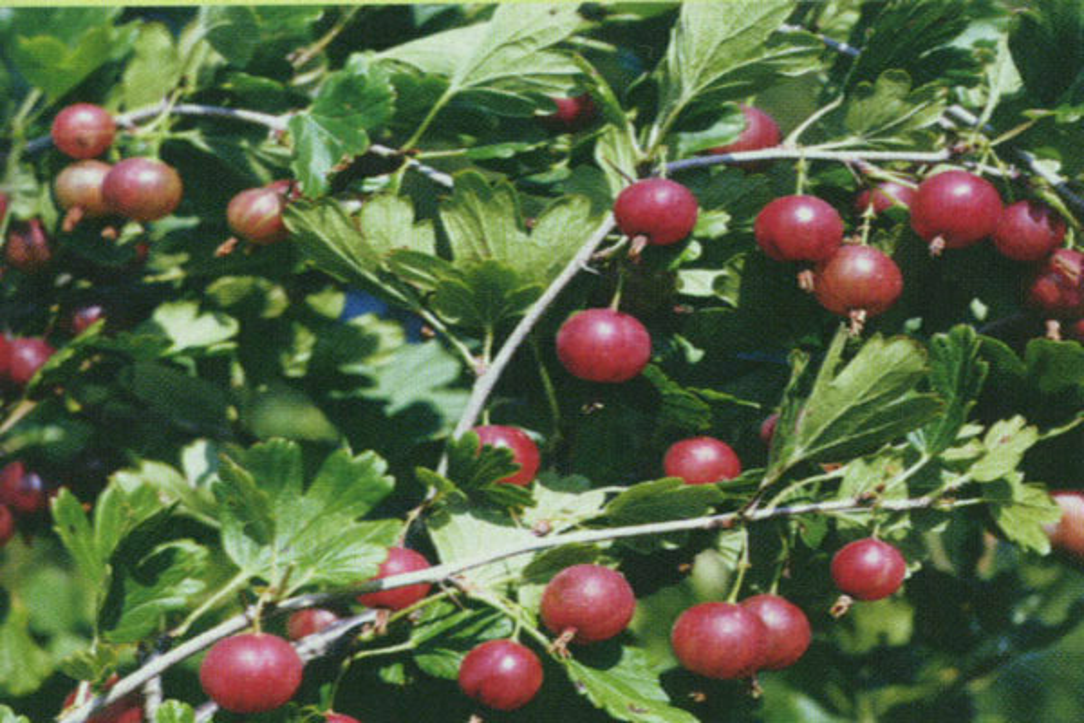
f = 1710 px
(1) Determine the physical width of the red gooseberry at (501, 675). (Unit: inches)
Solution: Approx. 0.6 in.
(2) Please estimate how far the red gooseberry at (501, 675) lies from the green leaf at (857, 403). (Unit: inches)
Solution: Approx. 3.2 in.
